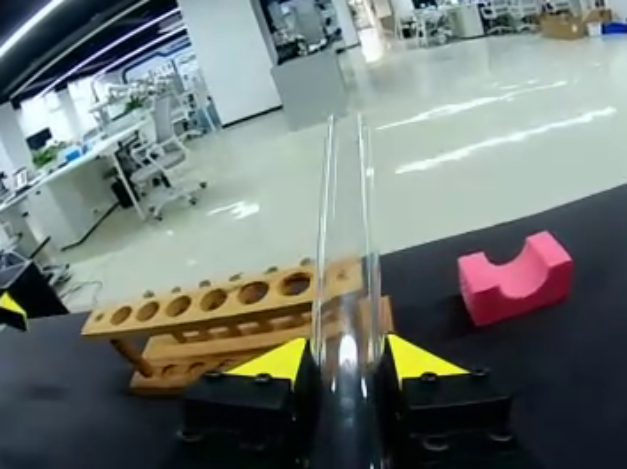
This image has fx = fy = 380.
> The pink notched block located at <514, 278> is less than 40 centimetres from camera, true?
Yes.
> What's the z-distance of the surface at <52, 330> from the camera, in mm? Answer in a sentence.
In camera coordinates, the surface at <52, 330> has a depth of 445 millimetres.
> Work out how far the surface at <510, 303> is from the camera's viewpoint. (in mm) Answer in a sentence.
The surface at <510, 303> sits 236 millimetres from the camera.
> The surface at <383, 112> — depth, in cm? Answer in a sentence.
In camera coordinates, the surface at <383, 112> has a depth of 350.8 centimetres.
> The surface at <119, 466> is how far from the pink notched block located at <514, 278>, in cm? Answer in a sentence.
A straight line from the pink notched block located at <514, 278> to the surface at <119, 466> would be 34.9 centimetres long.
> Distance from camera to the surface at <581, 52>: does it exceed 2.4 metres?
Yes.
